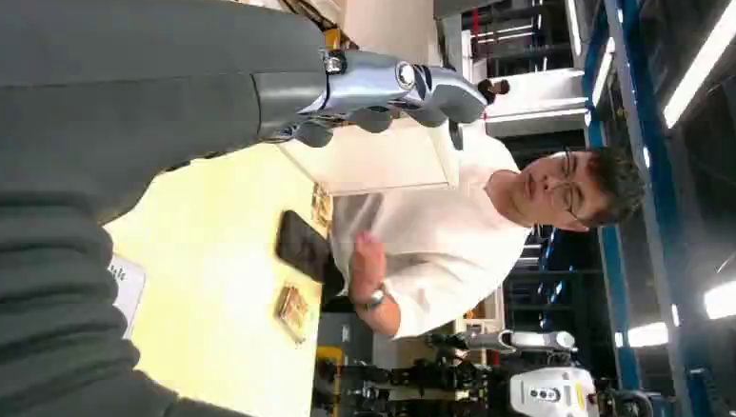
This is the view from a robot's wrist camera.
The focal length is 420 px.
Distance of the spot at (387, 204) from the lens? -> 90.1cm
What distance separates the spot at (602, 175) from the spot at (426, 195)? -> 34.1cm
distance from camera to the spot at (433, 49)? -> 60.2cm
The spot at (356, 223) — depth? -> 91.4cm
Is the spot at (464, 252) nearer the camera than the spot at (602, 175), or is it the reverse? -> the spot at (602, 175)
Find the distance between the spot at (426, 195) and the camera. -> 90.1cm
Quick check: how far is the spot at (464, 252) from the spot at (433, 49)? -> 43.2cm
